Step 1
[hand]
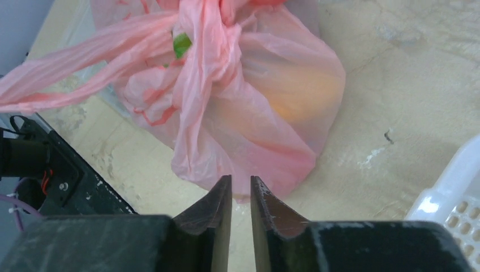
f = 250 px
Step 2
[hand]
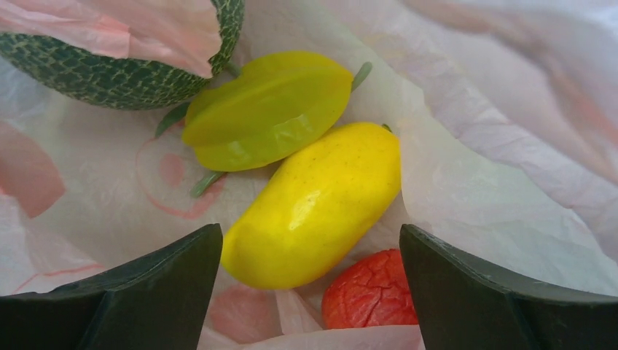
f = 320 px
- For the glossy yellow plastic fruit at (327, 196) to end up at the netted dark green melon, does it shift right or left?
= left
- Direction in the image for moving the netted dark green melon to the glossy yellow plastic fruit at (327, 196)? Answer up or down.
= down
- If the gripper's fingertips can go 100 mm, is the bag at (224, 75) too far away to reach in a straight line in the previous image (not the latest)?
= no
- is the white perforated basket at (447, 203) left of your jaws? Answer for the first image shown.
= no
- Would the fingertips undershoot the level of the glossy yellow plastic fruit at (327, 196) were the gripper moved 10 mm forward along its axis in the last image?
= yes
